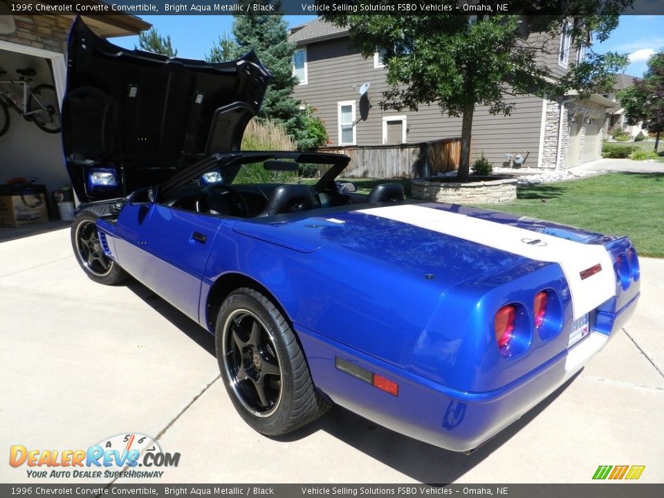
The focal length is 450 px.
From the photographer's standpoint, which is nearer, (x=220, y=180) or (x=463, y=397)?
(x=463, y=397)

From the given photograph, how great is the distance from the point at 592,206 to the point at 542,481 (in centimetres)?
815

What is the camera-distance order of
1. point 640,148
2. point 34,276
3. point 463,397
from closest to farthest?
1. point 463,397
2. point 34,276
3. point 640,148

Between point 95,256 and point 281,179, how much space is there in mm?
3099

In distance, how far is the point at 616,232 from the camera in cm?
642

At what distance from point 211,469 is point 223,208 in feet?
5.52

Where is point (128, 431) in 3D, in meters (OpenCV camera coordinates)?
(-1.05, 0.94, 2.34)

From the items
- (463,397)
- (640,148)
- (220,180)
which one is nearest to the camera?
(463,397)

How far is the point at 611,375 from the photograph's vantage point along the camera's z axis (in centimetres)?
289

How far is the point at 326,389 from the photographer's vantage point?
195 cm

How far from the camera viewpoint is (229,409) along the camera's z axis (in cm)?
253

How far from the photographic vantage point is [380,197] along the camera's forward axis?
3152mm

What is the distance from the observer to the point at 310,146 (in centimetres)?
1712

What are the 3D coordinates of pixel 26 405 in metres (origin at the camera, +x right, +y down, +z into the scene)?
(-1.72, 0.88, 2.56)

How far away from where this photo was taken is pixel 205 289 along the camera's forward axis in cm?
258

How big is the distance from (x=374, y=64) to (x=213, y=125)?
14.0m

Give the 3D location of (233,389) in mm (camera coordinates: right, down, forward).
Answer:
(-528, 754, 2430)

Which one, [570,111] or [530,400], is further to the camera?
[570,111]

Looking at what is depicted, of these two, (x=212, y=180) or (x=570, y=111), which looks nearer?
(x=212, y=180)

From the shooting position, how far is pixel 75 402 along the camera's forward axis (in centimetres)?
259

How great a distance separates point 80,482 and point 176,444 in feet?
1.39

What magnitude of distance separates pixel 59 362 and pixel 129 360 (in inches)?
18.1

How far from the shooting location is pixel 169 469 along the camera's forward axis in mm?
2092
